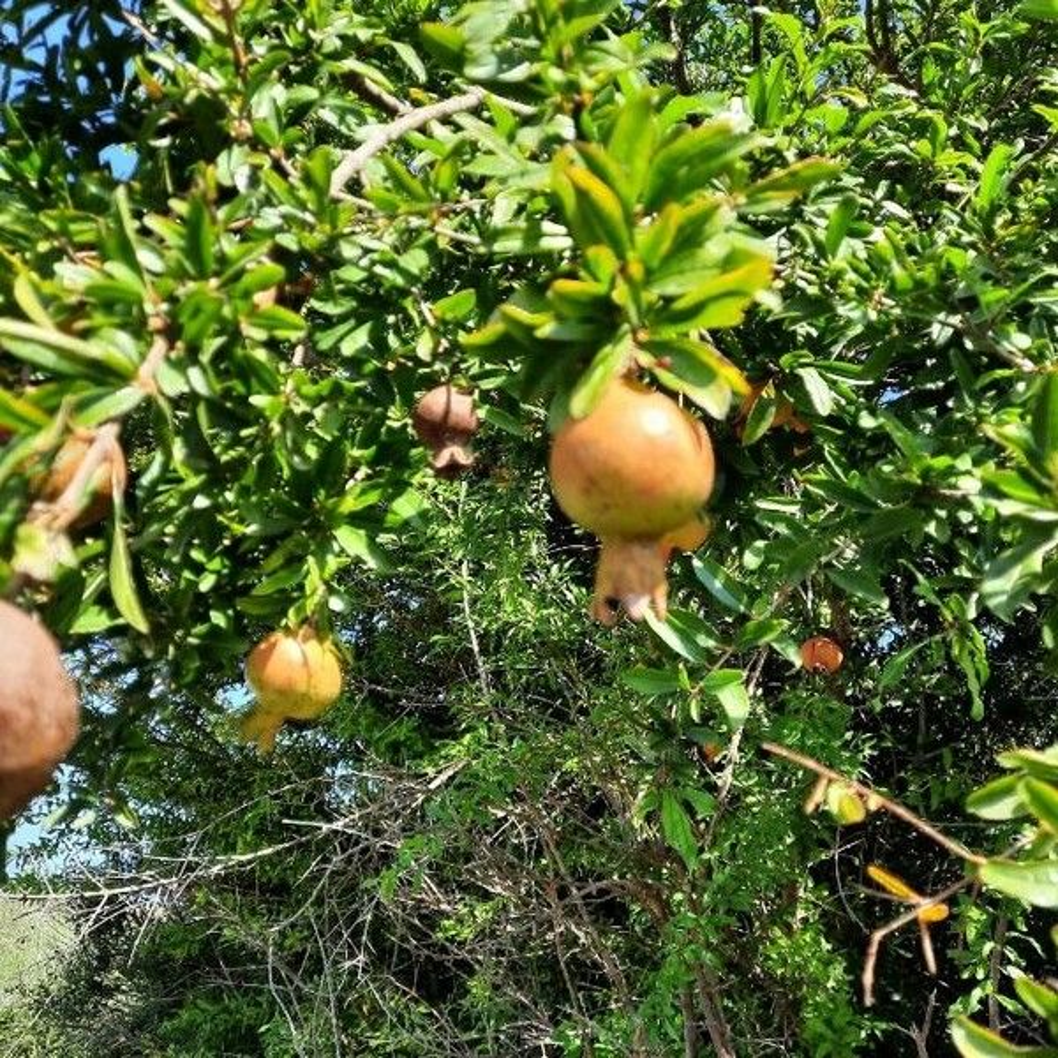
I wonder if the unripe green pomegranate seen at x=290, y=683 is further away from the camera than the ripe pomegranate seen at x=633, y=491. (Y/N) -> Y
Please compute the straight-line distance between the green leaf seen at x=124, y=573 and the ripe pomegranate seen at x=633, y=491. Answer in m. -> About 0.205 m.
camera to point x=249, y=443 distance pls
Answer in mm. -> Maybe 951 mm.
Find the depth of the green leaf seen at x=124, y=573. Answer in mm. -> Approximately 779 mm.
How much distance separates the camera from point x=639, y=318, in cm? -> I'd estimate 79.7 cm.
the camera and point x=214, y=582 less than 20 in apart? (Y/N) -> N
